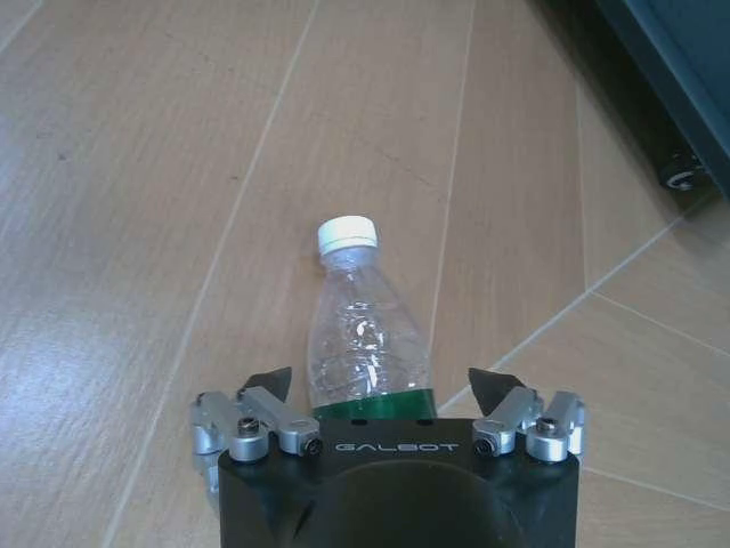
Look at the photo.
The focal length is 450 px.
the point at <71, 222> camera depth = 226 mm
the point at <80, 347> camera depth = 209 mm
the point at <293, 249> camera depth = 274 mm
the point at <156, 370> camera depth = 220 mm
